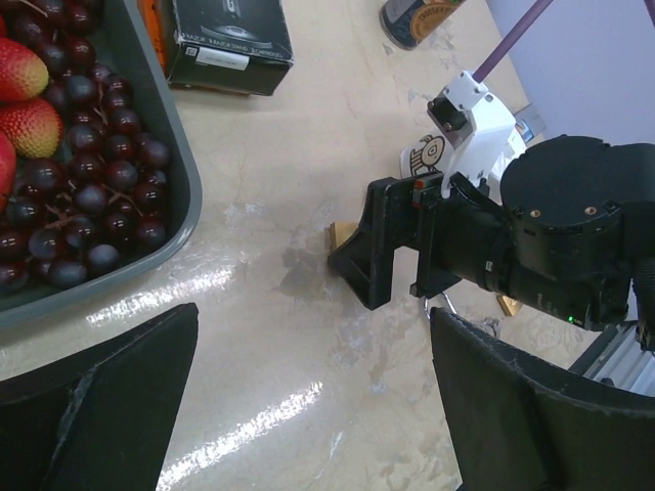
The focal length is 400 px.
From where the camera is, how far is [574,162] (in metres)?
0.187

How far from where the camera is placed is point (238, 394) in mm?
322

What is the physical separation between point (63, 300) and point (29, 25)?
0.640ft

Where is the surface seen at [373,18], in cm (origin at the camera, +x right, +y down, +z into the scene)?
(5.4, -31.6, 54.5)

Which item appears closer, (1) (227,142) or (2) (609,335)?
(1) (227,142)

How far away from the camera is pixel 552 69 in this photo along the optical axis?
2.442 feet

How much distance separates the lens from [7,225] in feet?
0.776

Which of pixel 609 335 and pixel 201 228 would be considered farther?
pixel 609 335

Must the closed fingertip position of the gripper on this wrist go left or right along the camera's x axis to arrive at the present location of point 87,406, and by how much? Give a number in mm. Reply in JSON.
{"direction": "left", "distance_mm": 43}

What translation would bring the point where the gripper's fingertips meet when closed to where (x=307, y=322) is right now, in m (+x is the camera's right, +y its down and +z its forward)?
(-0.017, 0.045, 0.225)

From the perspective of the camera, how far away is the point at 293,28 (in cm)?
45.8

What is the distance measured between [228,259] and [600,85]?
0.722 m

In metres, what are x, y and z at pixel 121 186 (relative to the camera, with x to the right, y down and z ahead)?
(-0.144, -0.042, 0.267)

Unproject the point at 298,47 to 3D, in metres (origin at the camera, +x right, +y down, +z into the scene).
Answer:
(-0.041, -0.231, 0.455)

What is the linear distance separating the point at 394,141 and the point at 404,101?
0.238 feet

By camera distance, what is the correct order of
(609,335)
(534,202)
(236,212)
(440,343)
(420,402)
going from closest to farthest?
1. (440,343)
2. (534,202)
3. (236,212)
4. (420,402)
5. (609,335)

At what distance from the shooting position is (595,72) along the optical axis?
0.693m

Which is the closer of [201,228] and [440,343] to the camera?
[440,343]

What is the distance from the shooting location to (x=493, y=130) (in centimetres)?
26.8

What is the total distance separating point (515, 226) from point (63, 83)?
314 millimetres

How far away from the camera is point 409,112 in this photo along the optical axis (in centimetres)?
53.7

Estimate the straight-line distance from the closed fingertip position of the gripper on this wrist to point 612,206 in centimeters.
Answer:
13.9

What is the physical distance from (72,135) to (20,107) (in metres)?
0.036

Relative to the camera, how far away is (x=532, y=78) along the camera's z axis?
773 millimetres

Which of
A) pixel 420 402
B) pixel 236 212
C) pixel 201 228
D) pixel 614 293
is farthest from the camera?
pixel 420 402

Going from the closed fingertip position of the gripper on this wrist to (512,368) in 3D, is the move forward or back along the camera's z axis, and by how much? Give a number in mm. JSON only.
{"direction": "back", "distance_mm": 61}

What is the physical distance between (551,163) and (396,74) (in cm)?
40.2
